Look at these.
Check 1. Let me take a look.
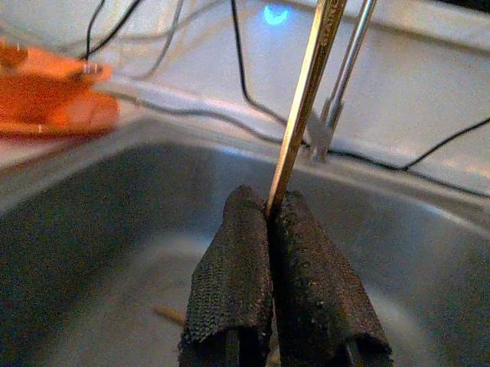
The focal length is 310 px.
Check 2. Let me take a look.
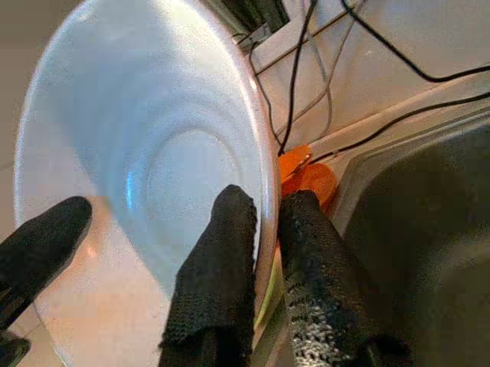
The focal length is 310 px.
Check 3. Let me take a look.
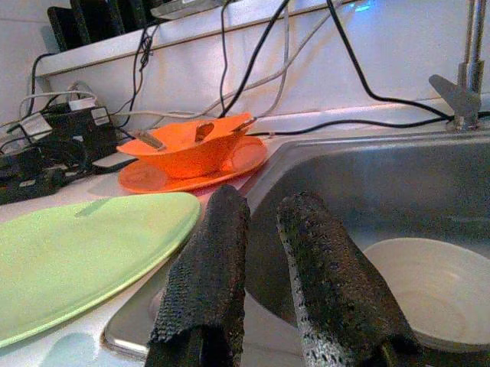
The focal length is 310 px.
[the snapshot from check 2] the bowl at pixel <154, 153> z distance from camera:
6.9 inches
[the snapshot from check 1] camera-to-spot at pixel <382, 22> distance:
16.5 inches
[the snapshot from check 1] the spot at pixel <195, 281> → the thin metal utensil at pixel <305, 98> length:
2.0 inches
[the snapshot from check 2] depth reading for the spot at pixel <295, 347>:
2.5 inches
